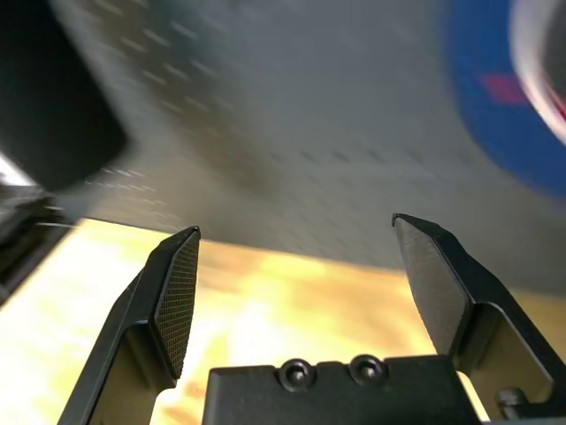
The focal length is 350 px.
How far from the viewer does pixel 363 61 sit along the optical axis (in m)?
0.176

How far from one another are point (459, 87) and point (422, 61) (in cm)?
2.2

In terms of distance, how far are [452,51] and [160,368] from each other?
17.4 centimetres

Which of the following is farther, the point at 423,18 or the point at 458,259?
the point at 423,18

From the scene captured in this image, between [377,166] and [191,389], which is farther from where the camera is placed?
[191,389]

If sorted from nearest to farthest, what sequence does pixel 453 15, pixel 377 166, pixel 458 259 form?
pixel 458 259
pixel 453 15
pixel 377 166

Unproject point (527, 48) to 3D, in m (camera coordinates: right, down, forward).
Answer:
(0.104, -0.070, 0.146)

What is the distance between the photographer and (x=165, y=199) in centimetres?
37.9

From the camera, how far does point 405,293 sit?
29.9cm

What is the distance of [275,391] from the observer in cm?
6.2

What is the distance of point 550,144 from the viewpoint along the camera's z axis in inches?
6.79

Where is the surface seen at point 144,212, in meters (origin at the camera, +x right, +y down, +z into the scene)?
(-0.167, -0.002, 0.428)

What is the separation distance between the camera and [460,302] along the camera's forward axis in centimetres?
8.5

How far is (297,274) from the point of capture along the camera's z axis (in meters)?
0.350

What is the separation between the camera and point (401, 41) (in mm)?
162

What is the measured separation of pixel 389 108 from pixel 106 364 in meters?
0.174

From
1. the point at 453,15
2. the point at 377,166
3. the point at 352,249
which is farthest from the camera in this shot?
the point at 352,249

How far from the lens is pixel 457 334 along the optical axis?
0.088 m

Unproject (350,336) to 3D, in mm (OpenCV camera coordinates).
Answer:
(59, 102, 292)

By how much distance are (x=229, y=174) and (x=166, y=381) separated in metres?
0.206

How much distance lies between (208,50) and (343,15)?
0.088 m

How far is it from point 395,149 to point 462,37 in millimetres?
69

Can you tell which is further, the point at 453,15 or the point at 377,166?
the point at 377,166
